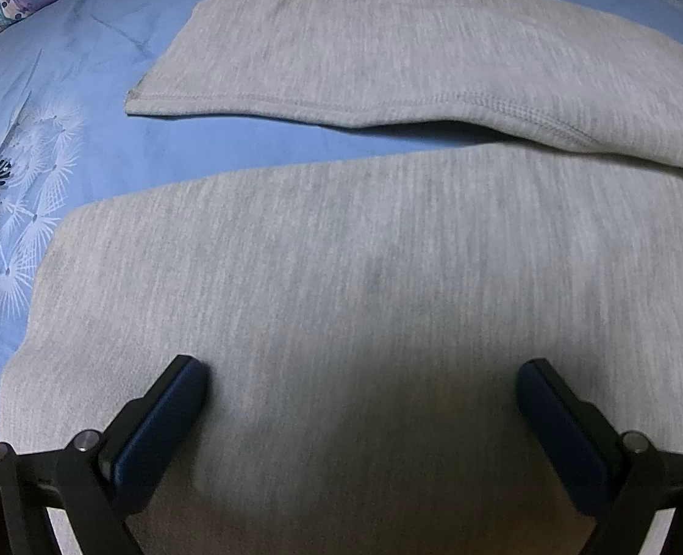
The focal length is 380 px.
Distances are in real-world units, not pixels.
Input: How far does pixel (221, 47) sit from pixel (327, 278)? No need to be exact. Reply in plain English.
Output: I get 17 cm.
Input: So how far away from us is pixel (288, 449) in this picture? No need to be exact. Reply in plain English.
Output: It's 10 cm away.
Input: the depth at pixel (221, 47)? No need to be exact. Reply in plain English.
Output: 19 cm, roughly.
Input: Judging from the image, how far is pixel (327, 213) from pixel (278, 66)? No need to be exact. Reply in plain English.
Output: ~10 cm
